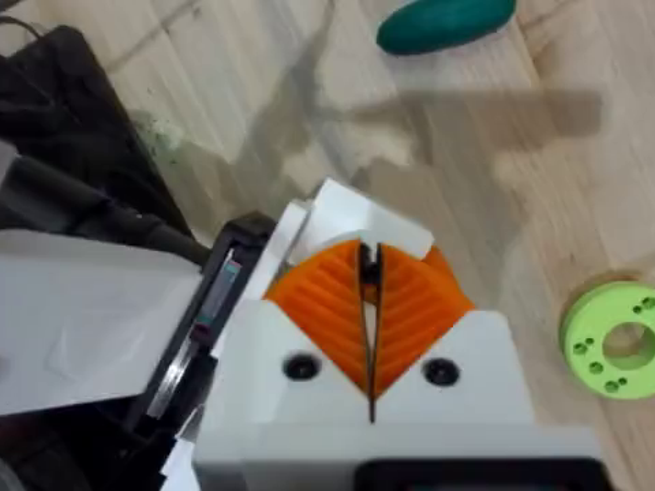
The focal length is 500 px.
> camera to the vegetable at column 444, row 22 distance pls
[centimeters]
The camera is 30.8 centimeters from the vegetable at column 444, row 22.
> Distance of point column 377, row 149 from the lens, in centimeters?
I'd say 36.2 centimeters.
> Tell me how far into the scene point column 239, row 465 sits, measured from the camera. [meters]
I'd say 0.097 meters.
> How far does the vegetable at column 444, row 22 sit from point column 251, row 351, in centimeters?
About 26.5 centimeters.
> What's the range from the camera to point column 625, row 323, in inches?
Looks like 13.8 inches.
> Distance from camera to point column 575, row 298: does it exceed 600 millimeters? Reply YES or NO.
NO
